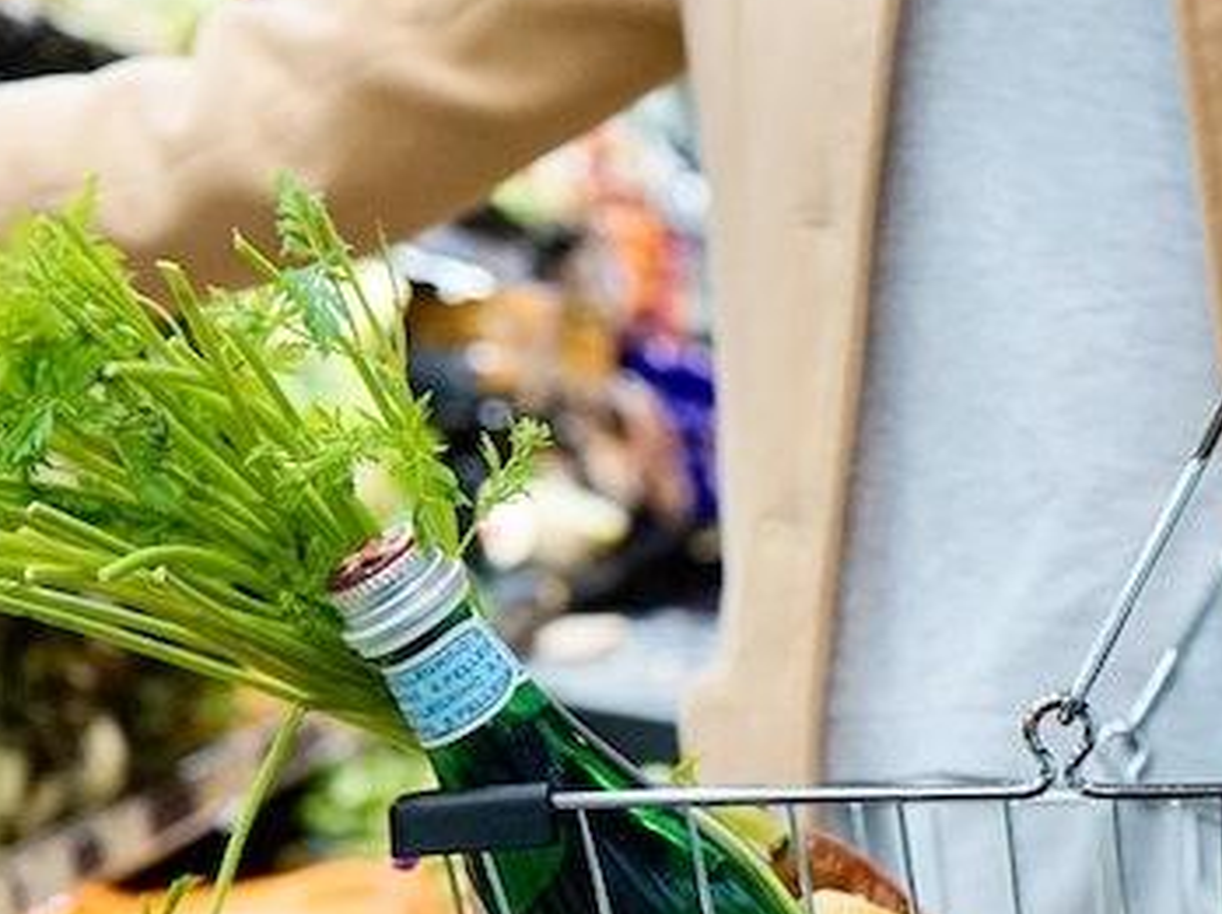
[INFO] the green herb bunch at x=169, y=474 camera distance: 1.135 meters
